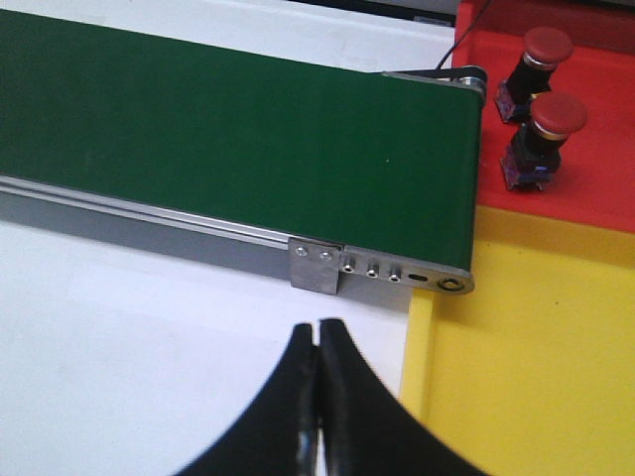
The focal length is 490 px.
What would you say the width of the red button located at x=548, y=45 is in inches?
1.4 inches
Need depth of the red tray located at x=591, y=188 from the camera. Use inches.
15.9 inches
